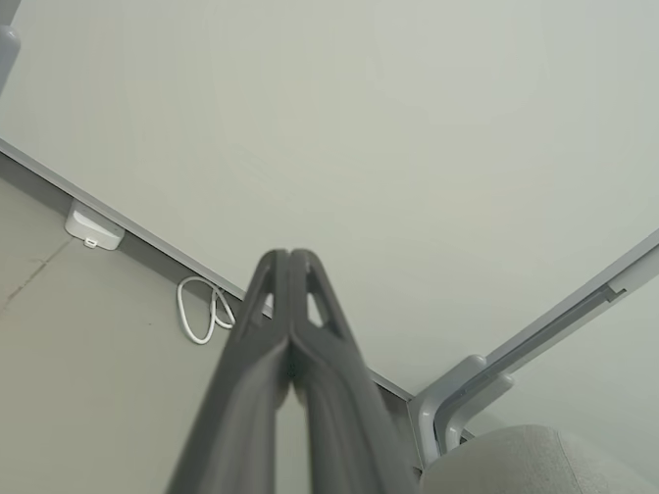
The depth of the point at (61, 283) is 713 mm.
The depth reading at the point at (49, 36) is 643 mm.
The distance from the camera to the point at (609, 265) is 842 mm.
